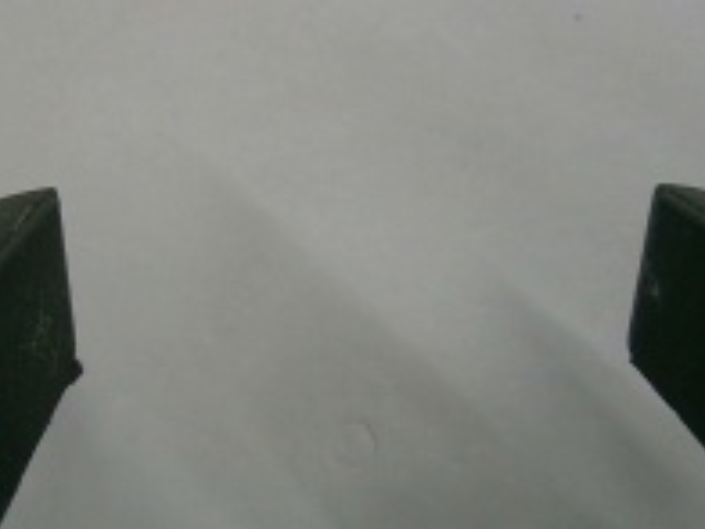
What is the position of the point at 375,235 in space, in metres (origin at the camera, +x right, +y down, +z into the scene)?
(0.004, -0.005, 0.135)

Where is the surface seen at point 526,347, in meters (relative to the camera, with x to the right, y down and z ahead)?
(0.027, 0.013, 0.124)

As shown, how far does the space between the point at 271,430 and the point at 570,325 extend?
4.9 centimetres

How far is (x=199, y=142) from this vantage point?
14.6 centimetres

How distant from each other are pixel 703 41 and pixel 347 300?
0.268ft

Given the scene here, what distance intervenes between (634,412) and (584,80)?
0.061m

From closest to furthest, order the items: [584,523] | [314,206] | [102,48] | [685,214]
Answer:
[685,214] → [584,523] → [314,206] → [102,48]

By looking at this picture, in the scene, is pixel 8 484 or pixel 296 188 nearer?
pixel 8 484

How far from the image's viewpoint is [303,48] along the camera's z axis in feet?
0.504

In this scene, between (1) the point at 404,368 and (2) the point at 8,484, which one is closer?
(2) the point at 8,484

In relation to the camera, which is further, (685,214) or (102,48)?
(102,48)

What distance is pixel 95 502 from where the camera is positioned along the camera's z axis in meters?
0.119

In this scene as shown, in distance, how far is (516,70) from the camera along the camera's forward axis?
5.80 inches

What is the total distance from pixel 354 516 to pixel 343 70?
82 millimetres

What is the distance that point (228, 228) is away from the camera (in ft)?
0.452

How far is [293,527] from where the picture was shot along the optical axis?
4.54 inches

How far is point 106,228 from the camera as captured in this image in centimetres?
14.0

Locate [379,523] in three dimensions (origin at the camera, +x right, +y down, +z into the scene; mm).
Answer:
(4, 38, 115)

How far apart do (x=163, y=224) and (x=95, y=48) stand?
4.7cm

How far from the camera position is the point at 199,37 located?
157mm

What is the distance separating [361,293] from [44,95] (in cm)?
7.9

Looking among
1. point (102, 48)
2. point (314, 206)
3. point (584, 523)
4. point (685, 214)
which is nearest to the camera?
point (685, 214)

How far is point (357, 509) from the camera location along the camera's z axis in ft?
0.379
